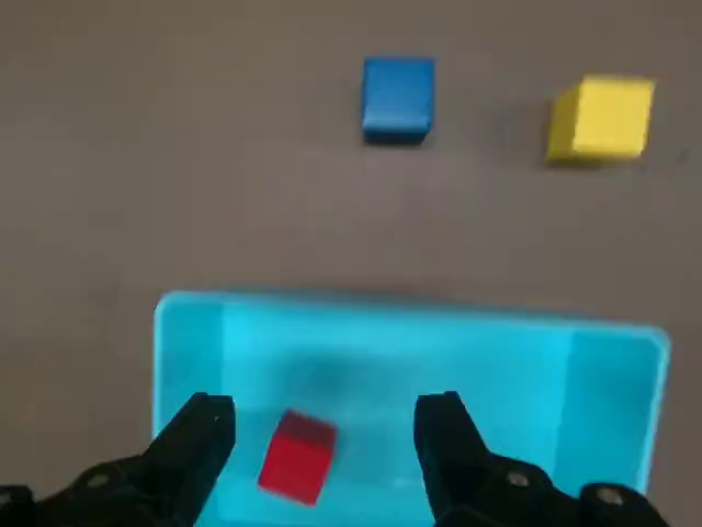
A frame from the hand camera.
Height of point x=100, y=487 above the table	27 cm
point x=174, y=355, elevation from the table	8 cm
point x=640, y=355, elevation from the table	8 cm
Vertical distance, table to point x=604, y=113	5 cm
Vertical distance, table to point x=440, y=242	0 cm
